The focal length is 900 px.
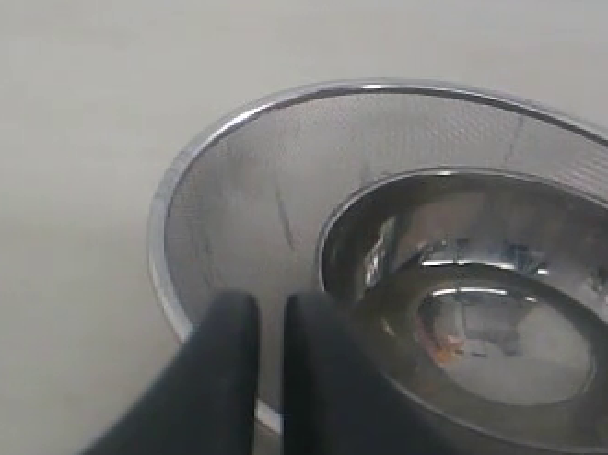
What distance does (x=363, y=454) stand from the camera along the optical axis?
0.079 metres

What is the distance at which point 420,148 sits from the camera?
404mm

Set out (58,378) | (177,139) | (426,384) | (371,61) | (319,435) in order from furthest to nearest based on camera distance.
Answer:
(371,61), (177,139), (58,378), (426,384), (319,435)

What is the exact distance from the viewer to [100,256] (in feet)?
1.338

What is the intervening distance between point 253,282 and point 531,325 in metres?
0.106

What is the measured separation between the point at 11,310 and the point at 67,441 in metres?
0.073

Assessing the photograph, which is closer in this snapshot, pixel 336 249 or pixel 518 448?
pixel 518 448

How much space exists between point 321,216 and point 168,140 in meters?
0.133

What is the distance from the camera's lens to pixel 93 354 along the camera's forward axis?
0.361 meters

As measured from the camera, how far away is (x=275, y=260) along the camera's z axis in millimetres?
375

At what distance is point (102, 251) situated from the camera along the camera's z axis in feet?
1.350

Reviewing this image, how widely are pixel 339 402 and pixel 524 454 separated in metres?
0.187

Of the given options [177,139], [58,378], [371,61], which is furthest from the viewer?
[371,61]

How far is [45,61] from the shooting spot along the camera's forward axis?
0.546m

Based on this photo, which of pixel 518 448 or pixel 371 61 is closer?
pixel 518 448

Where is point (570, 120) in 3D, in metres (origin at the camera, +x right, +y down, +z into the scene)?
(0.116, -0.047, 0.397)

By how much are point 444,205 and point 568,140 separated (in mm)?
74

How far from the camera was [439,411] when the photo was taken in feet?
0.885

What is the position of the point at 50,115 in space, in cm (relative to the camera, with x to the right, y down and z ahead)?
(-14.1, -6.2, 49.8)

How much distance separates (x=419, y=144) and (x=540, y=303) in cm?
9.4

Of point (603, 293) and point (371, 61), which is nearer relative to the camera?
point (603, 293)

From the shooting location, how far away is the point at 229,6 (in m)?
0.639

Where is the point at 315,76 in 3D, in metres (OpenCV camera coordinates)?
(0.008, -0.095, 0.566)
